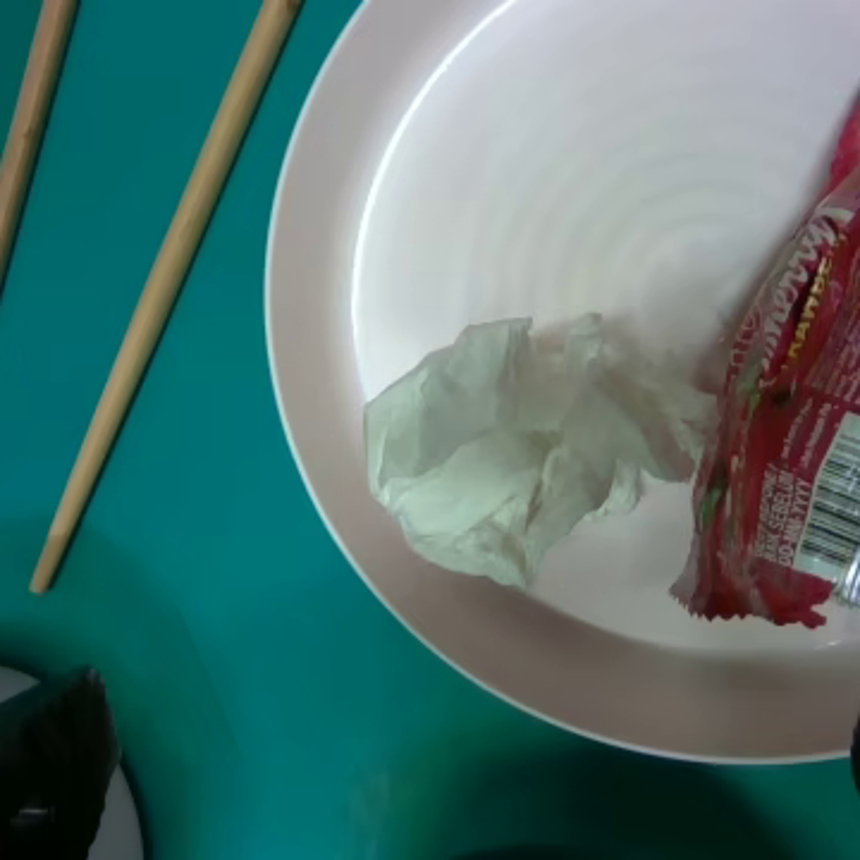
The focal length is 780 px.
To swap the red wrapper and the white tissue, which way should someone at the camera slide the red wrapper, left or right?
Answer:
left
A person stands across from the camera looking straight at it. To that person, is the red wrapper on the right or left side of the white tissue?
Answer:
left
